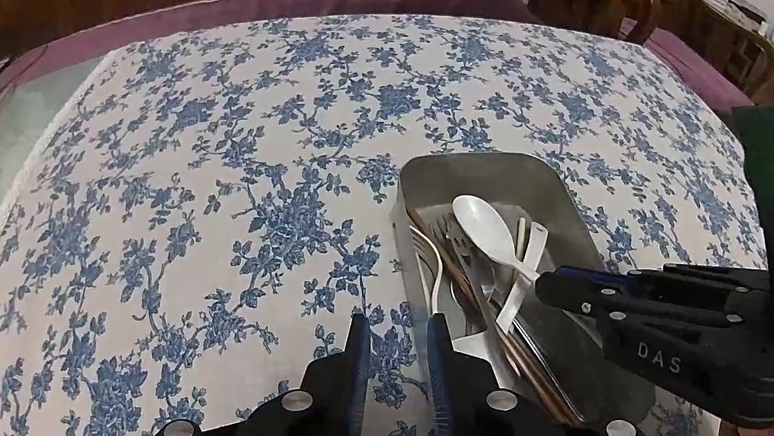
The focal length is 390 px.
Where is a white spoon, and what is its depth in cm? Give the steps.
Location: (483, 225)
Endpoints: (461, 195), (518, 272)
Size in the image = √((518 − 461)² + (272 − 195)²) = 96 px
Physical size ≈ 6.8 cm
Depth = focal length × physical size / size in the image = 390 × 6.8 / 96 = 27.6 cm
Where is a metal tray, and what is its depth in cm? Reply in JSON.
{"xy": [518, 184], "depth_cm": 30.1}
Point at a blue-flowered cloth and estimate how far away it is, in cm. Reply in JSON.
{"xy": [190, 239], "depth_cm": 27.8}
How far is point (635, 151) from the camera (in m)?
0.402
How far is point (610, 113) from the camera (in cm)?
44.9
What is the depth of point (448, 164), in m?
0.283
